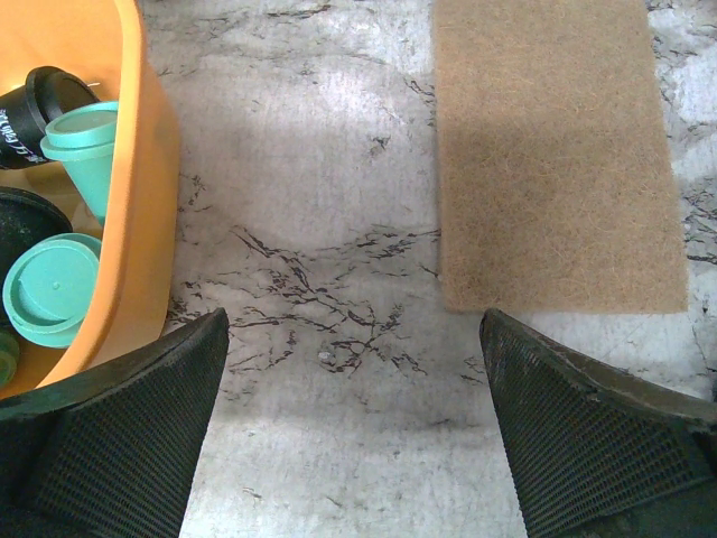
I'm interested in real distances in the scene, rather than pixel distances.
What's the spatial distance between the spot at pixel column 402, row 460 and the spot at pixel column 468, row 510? From the spot at pixel column 402, row 460 to the spot at pixel column 468, row 510 it is 30 millimetres.
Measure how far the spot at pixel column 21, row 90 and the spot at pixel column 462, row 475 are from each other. The actual distance between the spot at pixel column 21, row 90 and the spot at pixel column 462, row 475 is close to 215 millimetres.
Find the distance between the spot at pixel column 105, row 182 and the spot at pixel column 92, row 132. The spot at pixel column 105, row 182 and the spot at pixel column 92, row 132 sit about 16 millimetres from each other.
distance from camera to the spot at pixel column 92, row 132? From where the picture was taken, the spot at pixel column 92, row 132 is about 140 millimetres away.
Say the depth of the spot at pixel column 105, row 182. From the viewpoint of this photo, the spot at pixel column 105, row 182 is 149 millimetres away.
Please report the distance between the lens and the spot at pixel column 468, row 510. In this image, the depth of the spot at pixel column 468, row 510 is roughly 162 millimetres.
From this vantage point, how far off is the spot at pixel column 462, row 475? The distance between the lens and the spot at pixel column 462, row 475 is 164 millimetres.
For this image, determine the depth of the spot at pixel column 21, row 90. The camera depth at the spot at pixel column 21, row 90 is 158 millimetres.
